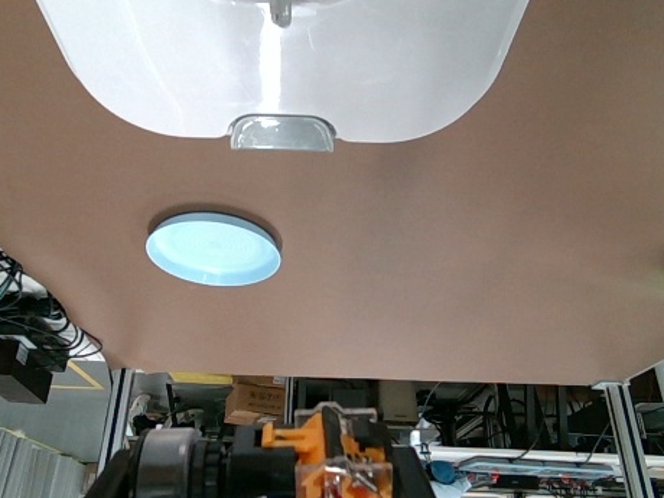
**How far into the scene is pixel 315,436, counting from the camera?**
approx. 5.6 inches

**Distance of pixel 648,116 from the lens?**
approx. 21.4 inches

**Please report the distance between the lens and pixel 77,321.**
approx. 40.8 inches

